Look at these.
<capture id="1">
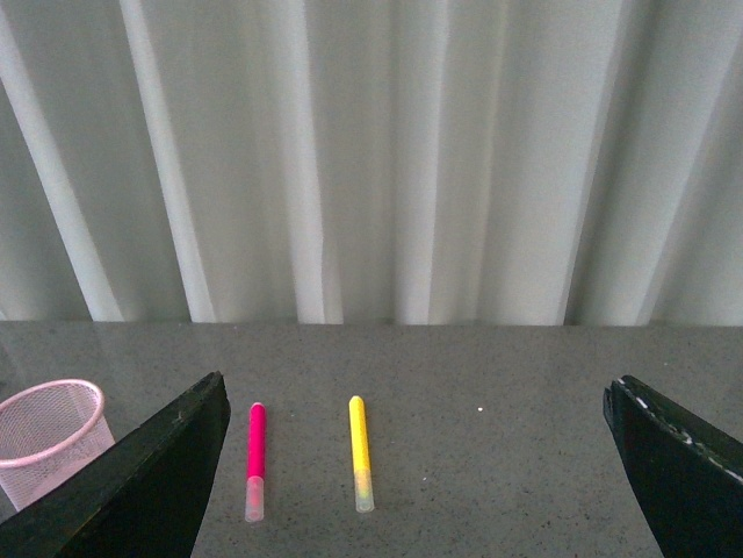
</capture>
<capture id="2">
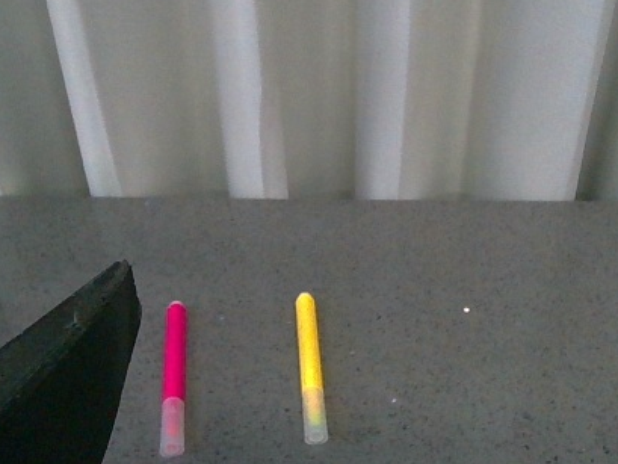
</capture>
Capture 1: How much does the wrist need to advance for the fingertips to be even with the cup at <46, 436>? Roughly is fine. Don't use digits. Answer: twenty centimetres
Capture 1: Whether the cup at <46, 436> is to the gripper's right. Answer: no
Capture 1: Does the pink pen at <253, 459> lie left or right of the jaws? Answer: left
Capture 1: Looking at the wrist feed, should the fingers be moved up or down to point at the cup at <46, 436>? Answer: down
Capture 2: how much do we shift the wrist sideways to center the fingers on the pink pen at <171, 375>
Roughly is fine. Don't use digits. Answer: left: twelve centimetres
